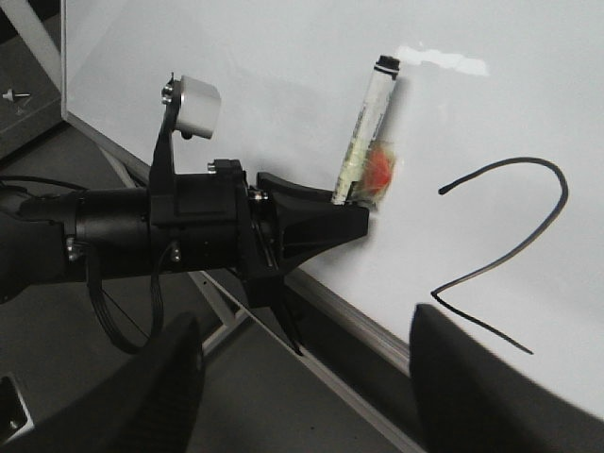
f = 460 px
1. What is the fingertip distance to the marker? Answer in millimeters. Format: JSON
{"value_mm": 204}
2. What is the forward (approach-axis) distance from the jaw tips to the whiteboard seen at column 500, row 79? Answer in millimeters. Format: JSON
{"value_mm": 162}
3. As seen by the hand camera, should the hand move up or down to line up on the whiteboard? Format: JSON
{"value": "up"}
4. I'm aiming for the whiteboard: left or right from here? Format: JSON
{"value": "right"}
